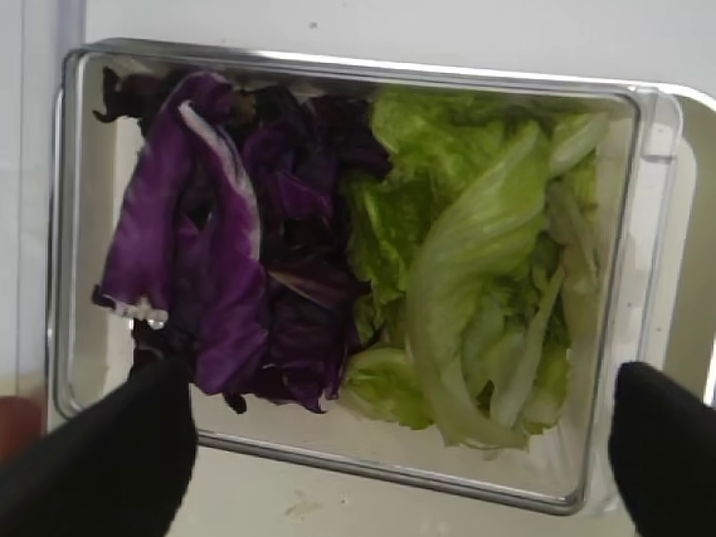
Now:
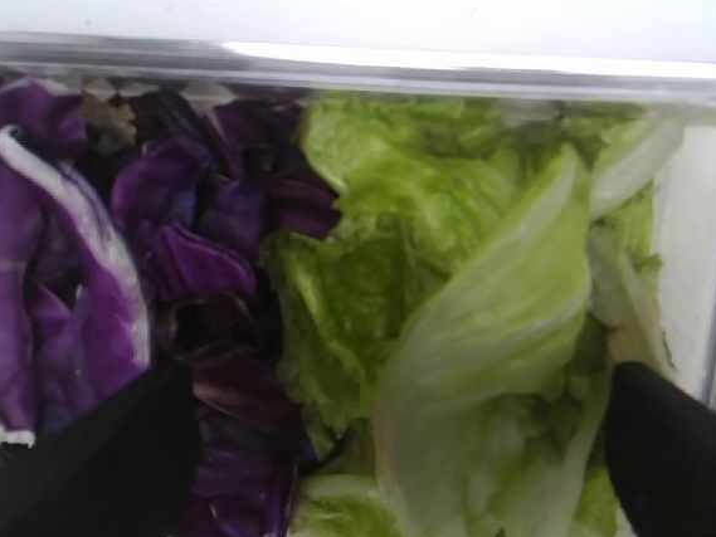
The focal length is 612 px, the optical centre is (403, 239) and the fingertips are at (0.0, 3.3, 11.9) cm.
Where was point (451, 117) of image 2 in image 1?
[465, 104]
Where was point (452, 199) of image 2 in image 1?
[464, 158]
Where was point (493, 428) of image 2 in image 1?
[483, 307]
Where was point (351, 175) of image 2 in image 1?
[402, 139]
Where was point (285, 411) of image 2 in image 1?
[344, 298]
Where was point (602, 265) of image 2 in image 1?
[558, 206]
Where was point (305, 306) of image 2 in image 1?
[368, 217]
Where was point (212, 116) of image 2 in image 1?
[308, 103]
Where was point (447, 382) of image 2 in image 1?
[454, 256]
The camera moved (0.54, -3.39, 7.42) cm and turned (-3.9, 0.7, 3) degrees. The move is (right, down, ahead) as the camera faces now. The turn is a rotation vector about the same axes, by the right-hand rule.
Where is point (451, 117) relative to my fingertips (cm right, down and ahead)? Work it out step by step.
Match in image 1: (465, 104)
Lens distortion: small
Corrected for the turn = (465, 104) rotated by (3.9, -0.7, -3) degrees = (450, 57)
Shift in y = 57 - 117 = -60 px
Pixels from centre = 57 - 239 = -182 px
Depth = (focal length * move down - pixels from centre * move ahead) / shift = (612 * (-3.39) - (-182) * 7.42) / (-60) = (-2074.68 - (-1350.44)) / (-60) = -724.24 / (-60) = 12.1 cm
Right of the camera = (x - centre x) * depth / focal length = (451 - 403) * 12.1 / 612 = 0.9 cm
Down from the camera = (y - centre y) * depth / focal length = (117 - 239) * 12.1 / 612 = -2.4 cm
Offset = (right, down, depth) - fingertips = (0.9, -2.4, 12.1) - (0.0, 3.3, 11.9) = (0.9, -5.7, 0.2) cm
Between the fingers? no
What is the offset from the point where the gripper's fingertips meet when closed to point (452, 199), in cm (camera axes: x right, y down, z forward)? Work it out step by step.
Match in image 1: (464, 158)
Lens distortion: small
Corrected for the turn = (464, 158) rotated by (3.9, -0.7, -3) degrees = (452, 112)
Shift in y = 112 - 199 = -87 px
Pixels from centre = 112 - 239 = -127 px
Depth = (focal length * move down - pixels from centre * move ahead) / shift = (612 * (-3.39) - (-127) * 7.42) / (-87) = (-2074.68 - (-942.34)) / (-87) = -1132.34 / (-87) = 13.0 cm
Right of the camera = (x - centre x) * depth / focal length = (452 - 403) * 13.0 / 612 = 1.0 cm
Down from the camera = (y - centre y) * depth / focal length = (199 - 239) * 13.0 / 612 = -0.8 cm
Offset = (right, down, depth) - fingertips = (1.0, -0.8, 13.0) - (0.0, 3.3, 11.9) = (1.0, -4.1, 1.1) cm
Between the fingers? no
